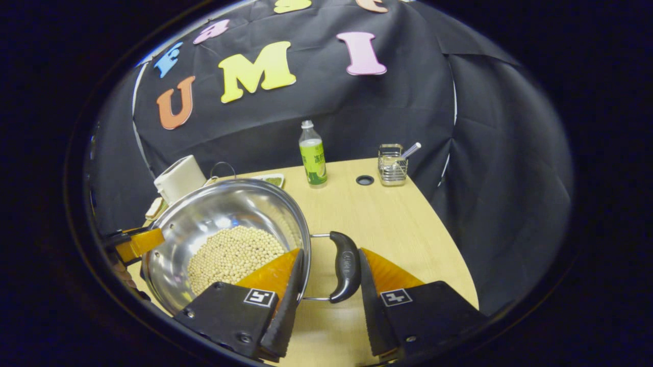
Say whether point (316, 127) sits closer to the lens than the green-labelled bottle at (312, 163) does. nope
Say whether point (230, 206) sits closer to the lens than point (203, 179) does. yep
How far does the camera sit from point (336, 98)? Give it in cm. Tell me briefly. The depth of point (336, 98) is 57.7cm.
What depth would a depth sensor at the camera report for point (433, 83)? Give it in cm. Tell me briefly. Relative to the camera, point (433, 83) sits at a depth of 47.9cm.
